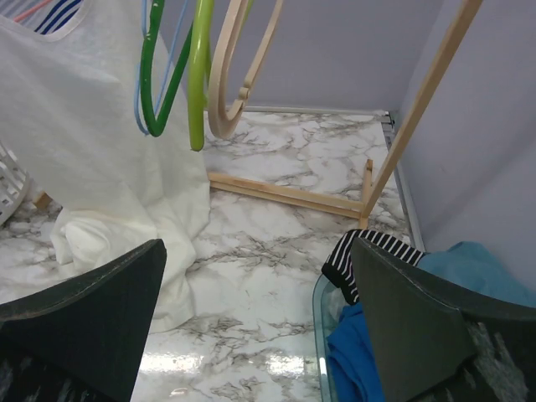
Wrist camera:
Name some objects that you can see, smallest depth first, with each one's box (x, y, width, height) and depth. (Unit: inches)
1. green clothes hanger: [188, 0, 26, 151]; 7.9 in
2. beige clothes hanger: [208, 0, 76, 138]; 8.6 in
3. blue cloth: [417, 242, 119, 65]; 15.7 in
4. white garment: [0, 0, 209, 332]; 16.5 in
5. blue cloth: [327, 302, 57, 100]; 17.1 in
6. black white striped cloth: [322, 229, 103, 76]; 18.0 in
7. clear plastic bin: [312, 275, 35, 127]; 18.7 in
8. wooden clothes rack: [209, 0, 273, 229]; 23.4 in
9. white plastic laundry basket: [0, 142, 30, 83]; 24.4 in

